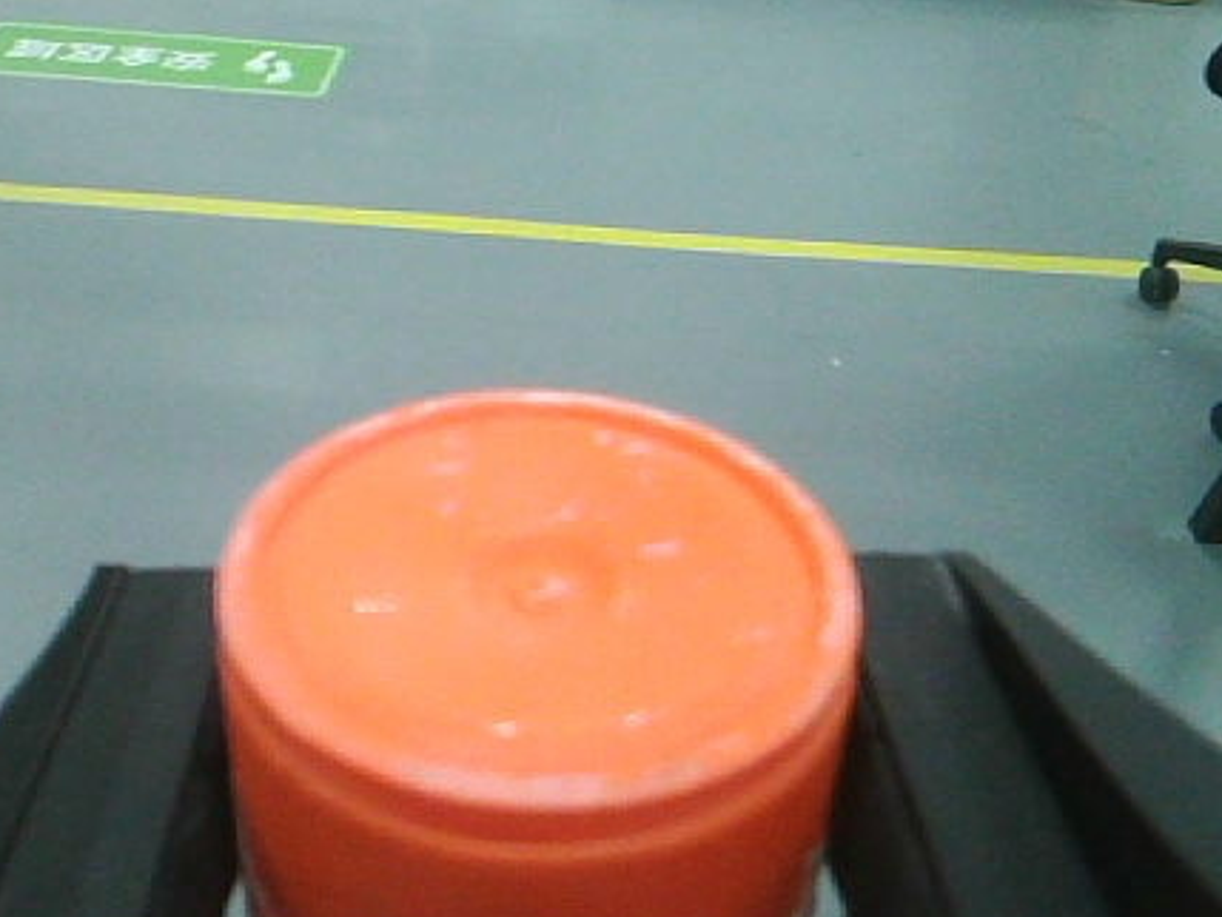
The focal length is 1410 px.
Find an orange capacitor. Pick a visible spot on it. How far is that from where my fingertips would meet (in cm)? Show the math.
Where the fingertips would meet: at (519, 617), depth ~ 12.0 cm
Orange capacitor: at (539, 633), depth ~ 8.9 cm
Ahead = object depth - fingertip depth = 8.9 - 12.0 = -3.1 cm
Right of the fingertips ~ 0.1 cm
Down from the fingertips ~ -0.7 cm
Distance = sqrt(ahead**2 + right**2 + down**2) = sqrt((-3.1)**2 + 0.1**2 + (-0.7)**2) = 3.2 cm
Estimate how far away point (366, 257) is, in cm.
224.3
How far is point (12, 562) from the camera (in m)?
1.608
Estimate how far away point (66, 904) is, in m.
0.082
